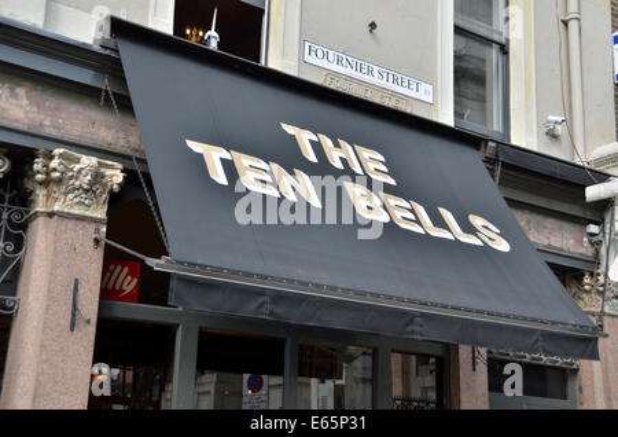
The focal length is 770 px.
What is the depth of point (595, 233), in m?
10.57
